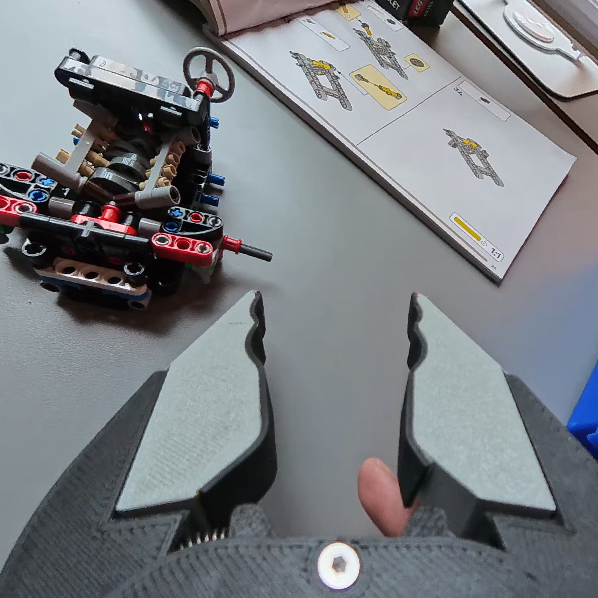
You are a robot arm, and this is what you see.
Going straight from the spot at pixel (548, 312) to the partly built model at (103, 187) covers 267 millimetres.
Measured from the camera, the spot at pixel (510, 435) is 67 millimetres away.
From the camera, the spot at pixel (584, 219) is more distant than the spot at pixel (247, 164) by 62 millimetres.
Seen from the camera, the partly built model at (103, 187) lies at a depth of 158 millimetres.
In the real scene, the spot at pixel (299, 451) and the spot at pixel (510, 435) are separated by 99 millimetres, point to point.
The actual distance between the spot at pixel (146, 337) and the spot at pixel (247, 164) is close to 122 millimetres.
